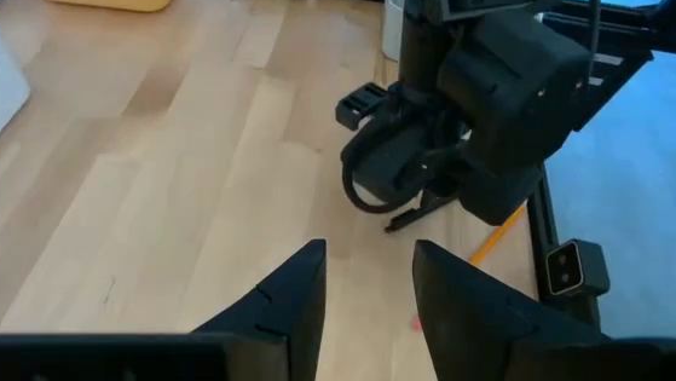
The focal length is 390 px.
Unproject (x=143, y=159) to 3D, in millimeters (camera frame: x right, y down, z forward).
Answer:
(-212, -34, 422)

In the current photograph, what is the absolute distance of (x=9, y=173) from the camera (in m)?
0.397

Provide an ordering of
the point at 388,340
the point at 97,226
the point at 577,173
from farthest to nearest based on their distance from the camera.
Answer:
the point at 577,173, the point at 97,226, the point at 388,340

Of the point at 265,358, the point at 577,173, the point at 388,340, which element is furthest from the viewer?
the point at 577,173

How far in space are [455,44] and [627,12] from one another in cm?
59.2

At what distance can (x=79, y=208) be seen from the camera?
38.3cm

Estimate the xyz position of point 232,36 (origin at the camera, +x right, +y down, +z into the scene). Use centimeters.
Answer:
(-14.6, -21.3, 54.3)

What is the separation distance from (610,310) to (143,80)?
56.52 inches

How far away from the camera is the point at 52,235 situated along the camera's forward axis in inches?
14.40

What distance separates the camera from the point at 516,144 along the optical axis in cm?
21.8

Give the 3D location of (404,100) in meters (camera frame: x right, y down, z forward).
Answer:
(0.048, -0.065, 0.287)

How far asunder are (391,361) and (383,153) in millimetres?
182

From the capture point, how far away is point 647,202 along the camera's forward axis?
4.882 ft

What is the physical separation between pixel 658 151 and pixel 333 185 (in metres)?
1.818

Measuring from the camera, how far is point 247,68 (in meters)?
0.514

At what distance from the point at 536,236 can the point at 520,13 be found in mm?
271

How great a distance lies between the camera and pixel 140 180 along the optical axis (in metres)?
0.407

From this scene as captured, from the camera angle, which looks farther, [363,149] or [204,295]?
[204,295]

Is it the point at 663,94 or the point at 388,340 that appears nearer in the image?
the point at 388,340

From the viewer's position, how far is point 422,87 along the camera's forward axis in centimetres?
27.4

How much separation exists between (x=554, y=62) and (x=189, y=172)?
35.2 cm

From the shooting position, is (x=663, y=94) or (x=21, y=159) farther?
(x=663, y=94)

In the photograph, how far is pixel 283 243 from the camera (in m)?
0.386
